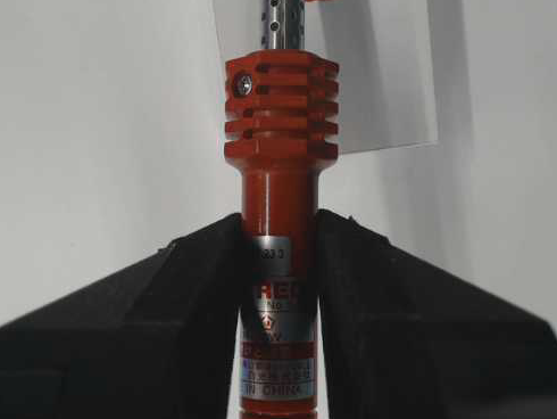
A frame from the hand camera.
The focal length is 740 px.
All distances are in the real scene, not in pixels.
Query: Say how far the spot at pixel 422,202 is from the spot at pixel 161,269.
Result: approximately 13.1 centimeters
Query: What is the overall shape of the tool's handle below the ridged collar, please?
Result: Long and cylindrical
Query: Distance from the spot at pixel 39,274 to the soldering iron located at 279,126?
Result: approximately 11.4 centimeters
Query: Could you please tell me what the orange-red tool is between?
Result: Two black gripper fingers
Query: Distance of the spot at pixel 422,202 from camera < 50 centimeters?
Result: yes
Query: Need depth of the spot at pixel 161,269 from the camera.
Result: approximately 11.1 centimeters
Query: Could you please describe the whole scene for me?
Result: An orange-red tool that looks like a soldering iron, with a ridged collar and a perforated metal shaft, is held upright between two black gripper fingers. Printed labels, one including the words "IN CHINA", are on its handle. Behind it are a plain pale surface and what looks like a clear, flat sheet.
